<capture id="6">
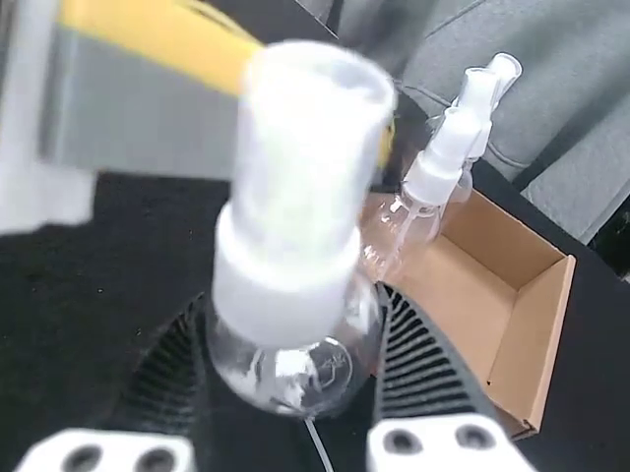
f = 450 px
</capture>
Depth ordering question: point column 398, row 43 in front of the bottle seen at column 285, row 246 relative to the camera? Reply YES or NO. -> NO
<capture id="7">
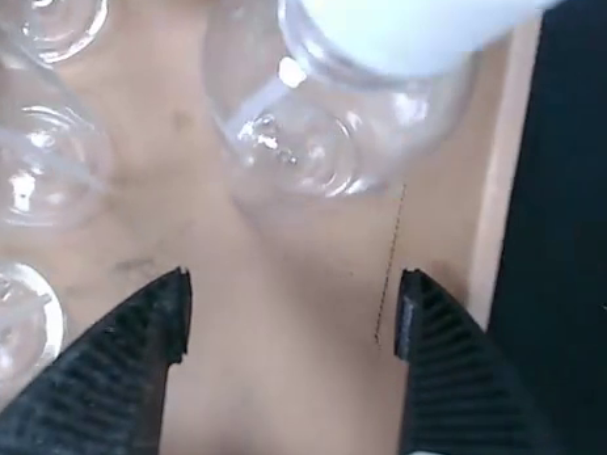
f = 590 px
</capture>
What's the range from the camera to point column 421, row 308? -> about 120 mm
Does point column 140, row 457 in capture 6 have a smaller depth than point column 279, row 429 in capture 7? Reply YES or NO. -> YES
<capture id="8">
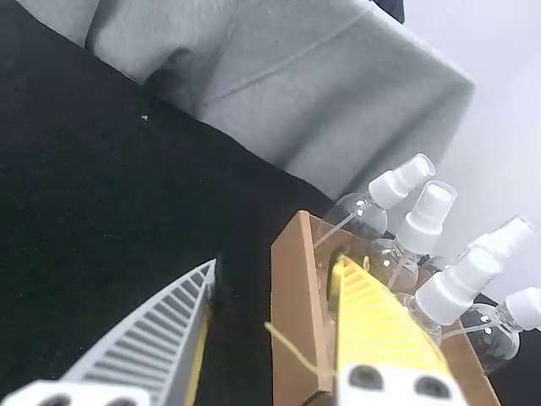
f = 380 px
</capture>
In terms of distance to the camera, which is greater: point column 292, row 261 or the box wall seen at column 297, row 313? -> point column 292, row 261
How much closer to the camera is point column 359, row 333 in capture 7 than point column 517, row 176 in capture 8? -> 677 mm
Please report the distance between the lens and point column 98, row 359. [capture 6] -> about 226 mm
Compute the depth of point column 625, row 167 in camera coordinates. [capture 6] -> about 580 mm
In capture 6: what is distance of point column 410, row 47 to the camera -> about 726 mm
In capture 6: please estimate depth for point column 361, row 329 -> about 111 mm
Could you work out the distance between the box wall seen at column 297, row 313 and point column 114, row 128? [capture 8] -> about 249 mm
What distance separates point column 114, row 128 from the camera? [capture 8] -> about 373 mm
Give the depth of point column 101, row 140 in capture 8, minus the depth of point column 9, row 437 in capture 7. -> 268 mm
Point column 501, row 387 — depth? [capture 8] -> about 375 mm
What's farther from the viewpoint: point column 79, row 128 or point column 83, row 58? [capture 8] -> point column 83, row 58
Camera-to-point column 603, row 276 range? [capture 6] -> about 422 mm
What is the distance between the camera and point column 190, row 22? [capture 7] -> about 173 mm
